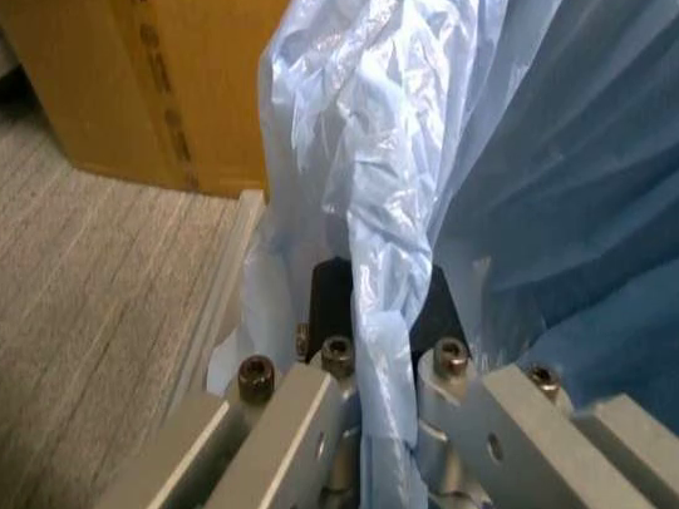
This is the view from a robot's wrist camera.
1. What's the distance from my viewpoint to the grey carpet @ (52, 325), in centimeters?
Its depth is about 58.2 centimeters.
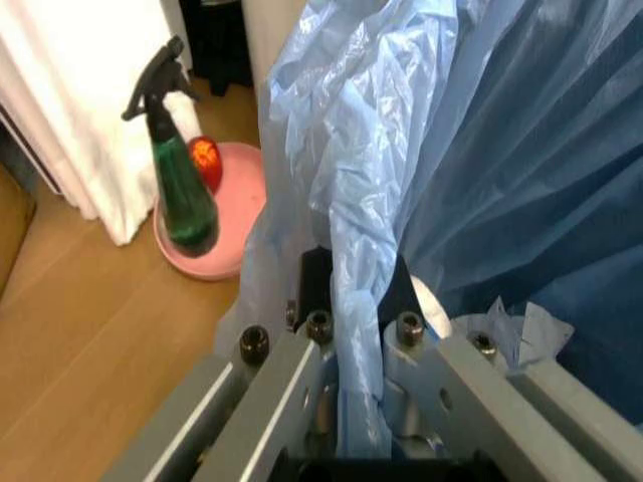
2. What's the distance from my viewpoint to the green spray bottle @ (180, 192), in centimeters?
Its depth is about 44.3 centimeters.
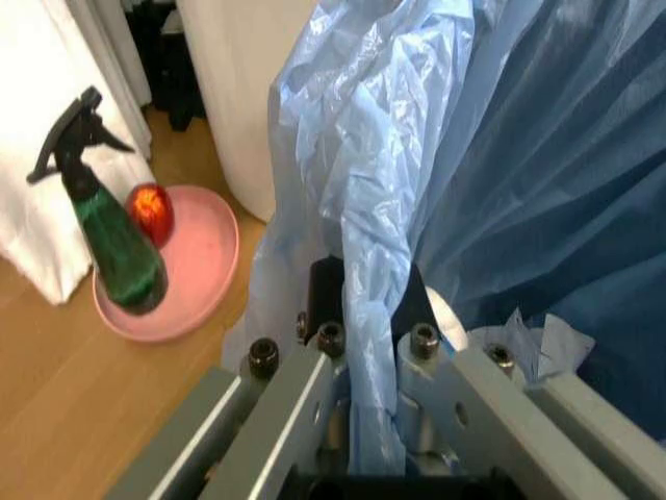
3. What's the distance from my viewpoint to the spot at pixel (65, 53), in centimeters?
Its depth is about 39.1 centimeters.
